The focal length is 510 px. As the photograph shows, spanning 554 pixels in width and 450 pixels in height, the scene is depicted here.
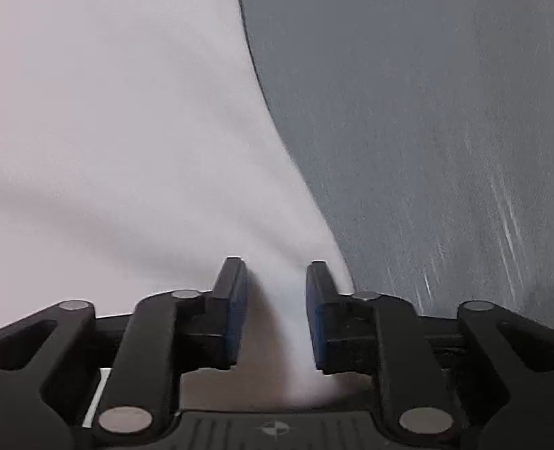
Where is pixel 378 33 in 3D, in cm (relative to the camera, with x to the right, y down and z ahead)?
(4.5, -8.3, 20.8)

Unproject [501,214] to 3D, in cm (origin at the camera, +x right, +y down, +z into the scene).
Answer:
(8.3, -0.2, 17.8)

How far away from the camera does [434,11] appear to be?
0.210m

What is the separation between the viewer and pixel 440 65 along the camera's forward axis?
200 millimetres

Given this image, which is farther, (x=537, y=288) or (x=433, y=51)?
(x=433, y=51)

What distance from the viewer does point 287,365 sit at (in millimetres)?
154

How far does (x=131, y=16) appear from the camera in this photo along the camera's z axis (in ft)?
0.718

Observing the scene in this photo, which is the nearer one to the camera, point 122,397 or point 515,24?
point 122,397

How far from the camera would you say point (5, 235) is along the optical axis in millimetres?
191

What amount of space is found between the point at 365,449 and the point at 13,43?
0.801 ft

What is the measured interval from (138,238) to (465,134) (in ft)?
0.432

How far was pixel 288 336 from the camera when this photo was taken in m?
0.155

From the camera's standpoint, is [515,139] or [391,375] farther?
[515,139]

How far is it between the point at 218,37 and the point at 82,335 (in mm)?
165

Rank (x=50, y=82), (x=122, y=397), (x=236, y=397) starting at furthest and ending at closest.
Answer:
(x=50, y=82) > (x=236, y=397) > (x=122, y=397)

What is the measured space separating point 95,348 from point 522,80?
0.195 m

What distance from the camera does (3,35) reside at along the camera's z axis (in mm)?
221

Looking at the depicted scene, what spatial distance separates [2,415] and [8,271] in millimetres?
149

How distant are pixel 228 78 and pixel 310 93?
1.37 inches

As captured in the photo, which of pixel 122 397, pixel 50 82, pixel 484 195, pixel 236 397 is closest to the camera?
pixel 122 397

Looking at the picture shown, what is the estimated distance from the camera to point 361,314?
0.099m

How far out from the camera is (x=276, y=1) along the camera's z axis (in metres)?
0.217

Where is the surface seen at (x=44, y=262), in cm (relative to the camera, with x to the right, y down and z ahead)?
(-9.1, 1.7, 18.6)
